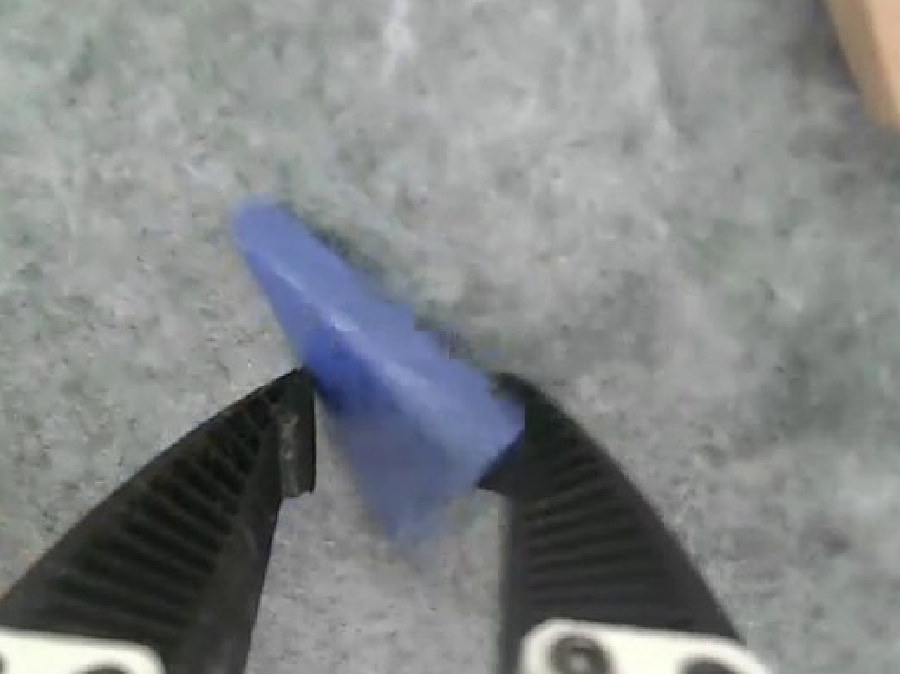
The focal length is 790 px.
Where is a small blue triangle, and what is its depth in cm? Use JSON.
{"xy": [441, 421], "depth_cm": 10.5}
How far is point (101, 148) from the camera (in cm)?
10.7
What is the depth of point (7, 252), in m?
0.114
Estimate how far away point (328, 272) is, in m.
0.109
